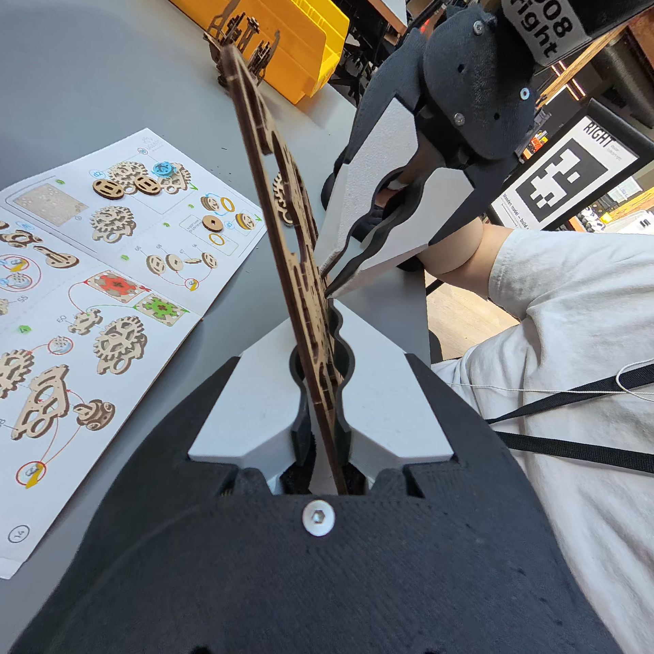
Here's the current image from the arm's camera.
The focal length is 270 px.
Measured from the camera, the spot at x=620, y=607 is 19.9 cm away.
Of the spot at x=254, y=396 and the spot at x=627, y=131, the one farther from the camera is the spot at x=627, y=131.
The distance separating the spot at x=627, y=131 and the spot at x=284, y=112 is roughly 73.4 cm.
